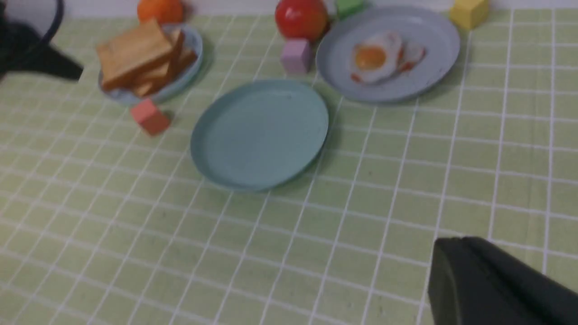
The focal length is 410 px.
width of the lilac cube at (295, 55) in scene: 4.3 cm.
